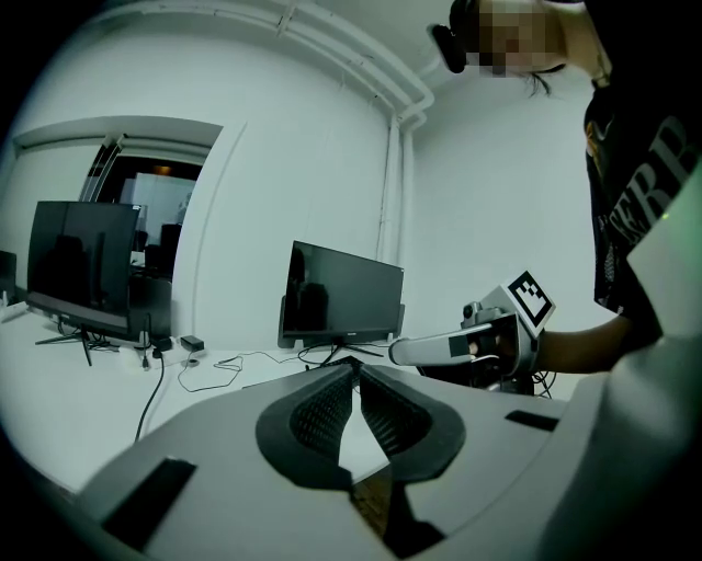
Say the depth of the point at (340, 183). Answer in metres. Roughly 0.976 metres.
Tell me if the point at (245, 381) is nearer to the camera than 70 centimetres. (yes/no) Yes.
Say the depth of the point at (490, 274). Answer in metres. Estimated at 0.874 metres.
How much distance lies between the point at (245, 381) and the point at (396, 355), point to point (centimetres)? I get 50.8 centimetres.
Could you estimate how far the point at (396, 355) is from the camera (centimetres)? About 16.7 centimetres from the camera.
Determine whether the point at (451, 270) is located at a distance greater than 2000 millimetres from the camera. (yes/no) No.
